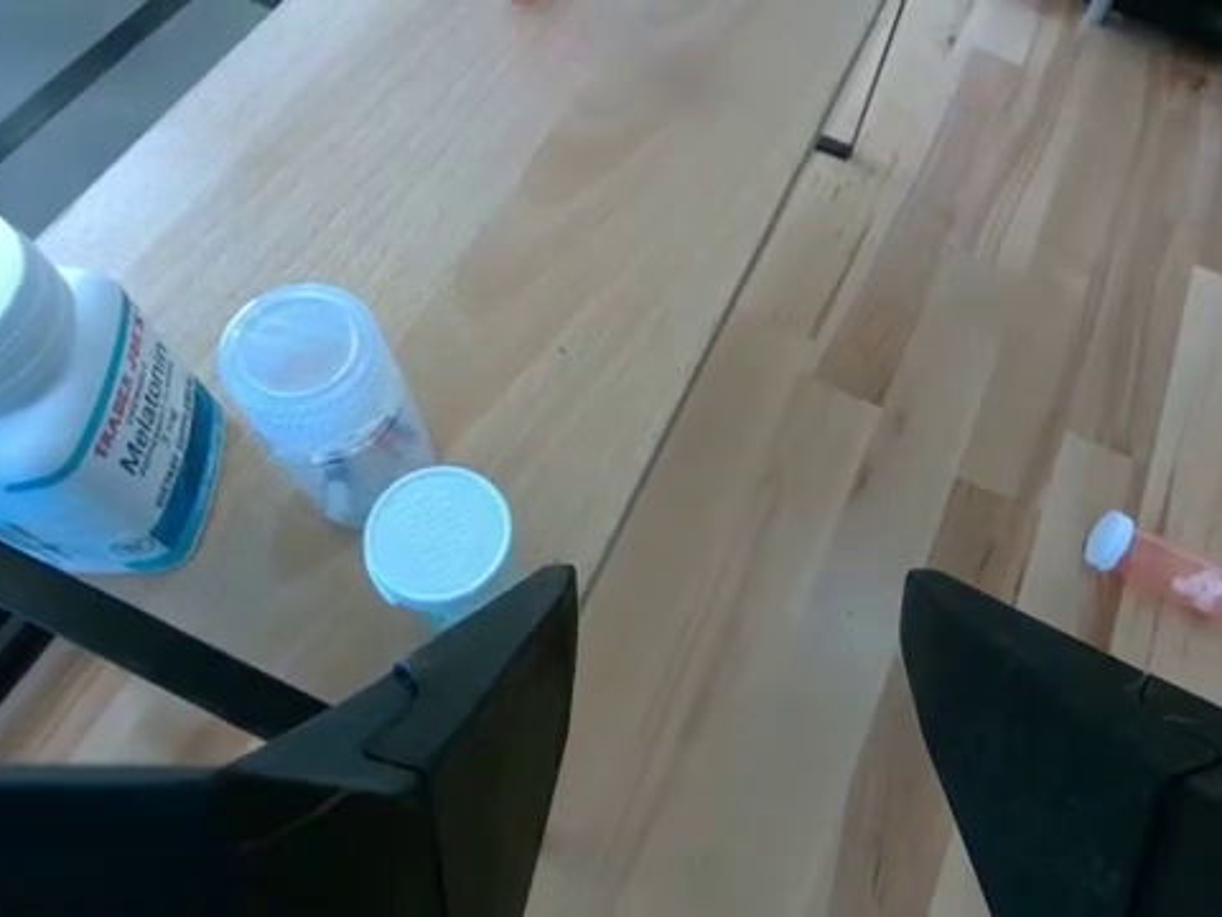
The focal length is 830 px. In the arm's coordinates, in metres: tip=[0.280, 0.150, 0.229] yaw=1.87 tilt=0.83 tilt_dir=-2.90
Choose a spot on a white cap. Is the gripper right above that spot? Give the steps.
White cap: at (439, 518)
Where the gripper would land: (673, 801)
Error right in the image ≈ -0.051 m
Error up in the image ≈ 0.027 m
Image right, in the arm's axes = (cos(yaw), sin(yaw)) = (cos(1.87), sin(1.87)) = (-0.295, 0.956)
Image up, in the arm's axes = (-sin(yaw), cos(yaw)) = (-0.956, -0.295)
Move = error right * image right + error up * image up = -0.051 * (-0.295, 0.956) + 0.027 * (-0.956, -0.295) = (-0.011, -0.057) m
Target = tip + move = (0.280, 0.150) + (-0.011, -0.057) = (0.269, 0.093) m
Length of the move = sqrt((-0.011)^2 + (-0.057)^2) = 0.058 m
Lined up (within 0.02 m)? 0.058 >= 0.02, so no
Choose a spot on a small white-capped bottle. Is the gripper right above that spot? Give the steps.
Small white-capped bottle: at (44, 424)
Where the gripper would land: (673, 801)
Error right in the image ≈ -0.126 m
Error up in the image ≈ 0.044 m
Image right, in the arm's axes = (cos(yaw), sin(yaw)) = (cos(1.87), sin(1.87)) = (-0.295, 0.956)
Image up, in the arm's axes = (-sin(yaw), cos(yaw)) = (-0.956, -0.295)
Move = error right * image right + error up * image up = -0.126 * (-0.295, 0.956) + 0.044 * (-0.956, -0.295) = (-0.005, -0.133) m
Target = tip + move = (0.280, 0.150) + (-0.005, -0.133) = (0.275, 0.017) m
Length of the move = sqrt((-0.005)^2 + (-0.133)^2) = 0.133 m
Lined up (within 0.02 m)? 0.133 >= 0.02, so no
